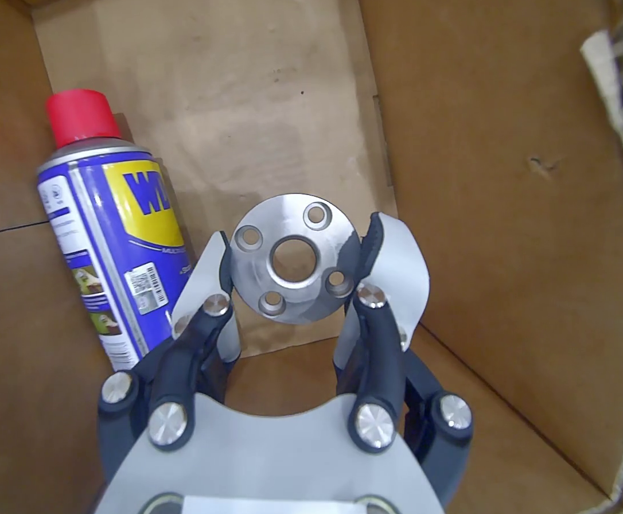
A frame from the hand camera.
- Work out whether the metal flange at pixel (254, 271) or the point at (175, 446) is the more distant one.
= metal flange at pixel (254, 271)
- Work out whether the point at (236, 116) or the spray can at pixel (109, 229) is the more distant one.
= point at (236, 116)
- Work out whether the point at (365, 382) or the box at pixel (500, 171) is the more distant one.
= box at pixel (500, 171)
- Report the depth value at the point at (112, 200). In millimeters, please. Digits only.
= 125
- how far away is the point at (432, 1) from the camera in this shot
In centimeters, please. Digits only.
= 11.9
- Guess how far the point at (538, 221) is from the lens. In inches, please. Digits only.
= 4.2
